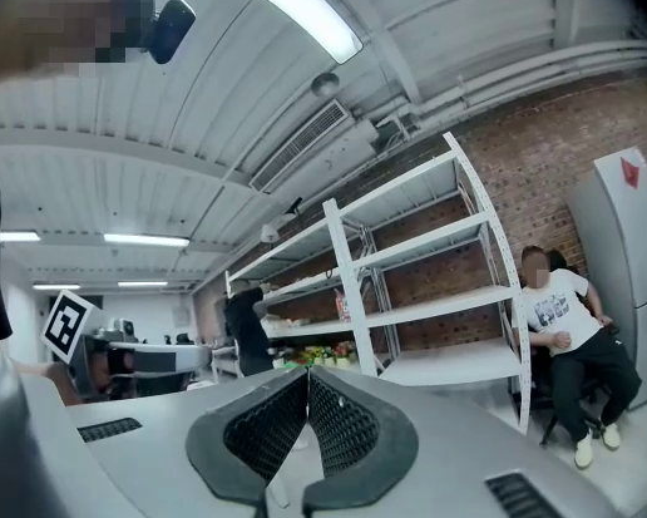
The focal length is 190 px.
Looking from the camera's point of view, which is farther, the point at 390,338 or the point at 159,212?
the point at 159,212

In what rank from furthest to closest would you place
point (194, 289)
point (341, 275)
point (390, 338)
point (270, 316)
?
point (194, 289) > point (270, 316) > point (390, 338) > point (341, 275)

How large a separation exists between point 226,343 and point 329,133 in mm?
4235

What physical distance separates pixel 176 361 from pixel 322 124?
74.66 inches

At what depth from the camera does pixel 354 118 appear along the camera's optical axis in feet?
5.321

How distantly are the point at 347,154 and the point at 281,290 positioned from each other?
1.528 m

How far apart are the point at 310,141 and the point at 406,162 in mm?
1010

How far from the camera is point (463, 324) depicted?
140.9cm

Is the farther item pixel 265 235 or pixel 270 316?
pixel 270 316

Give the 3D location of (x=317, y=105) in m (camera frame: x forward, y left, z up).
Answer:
(1.554, 0.020, 1.454)

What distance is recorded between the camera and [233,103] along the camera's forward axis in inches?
50.78

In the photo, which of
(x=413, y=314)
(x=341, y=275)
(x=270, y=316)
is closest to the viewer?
(x=413, y=314)

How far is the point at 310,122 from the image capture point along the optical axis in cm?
148.7

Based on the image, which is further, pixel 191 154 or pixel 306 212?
pixel 306 212

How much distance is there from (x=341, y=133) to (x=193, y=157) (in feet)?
5.045

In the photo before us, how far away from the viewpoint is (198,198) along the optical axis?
2270mm

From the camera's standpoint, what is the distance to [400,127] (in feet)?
5.012

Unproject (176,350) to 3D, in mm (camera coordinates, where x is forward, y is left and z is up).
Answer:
(137, 140, -87)

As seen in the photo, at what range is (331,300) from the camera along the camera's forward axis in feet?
7.427

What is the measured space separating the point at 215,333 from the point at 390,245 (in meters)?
5.229

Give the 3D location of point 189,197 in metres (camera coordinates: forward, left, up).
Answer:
(2.185, 1.804, 0.884)

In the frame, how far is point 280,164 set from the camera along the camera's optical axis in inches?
72.17

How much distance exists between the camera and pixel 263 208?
9.869ft
